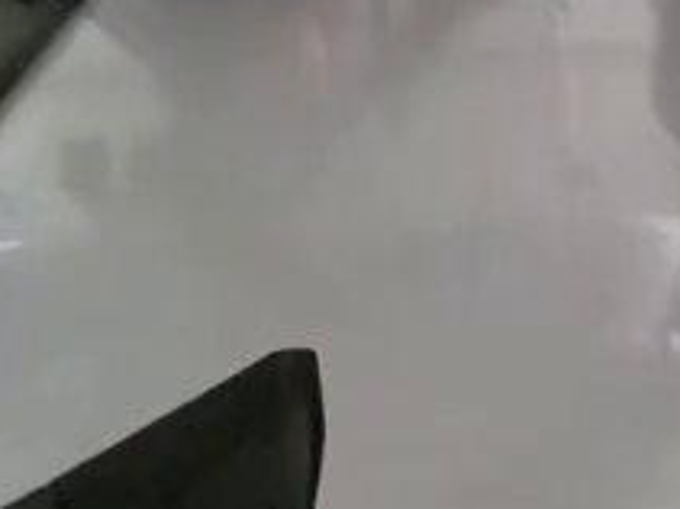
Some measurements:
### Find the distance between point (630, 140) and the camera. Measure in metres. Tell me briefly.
Depth: 0.399m.

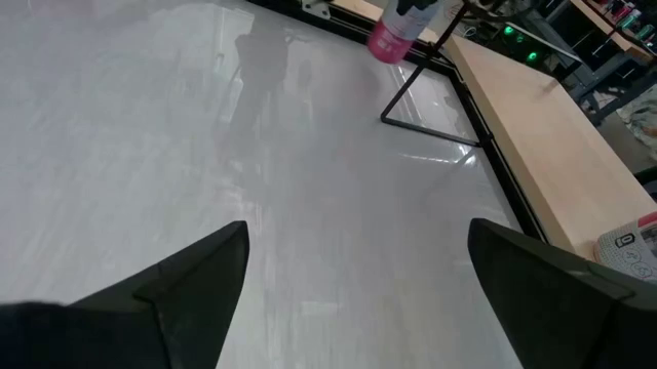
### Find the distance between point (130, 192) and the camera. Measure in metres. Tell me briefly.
Depth: 0.271m.

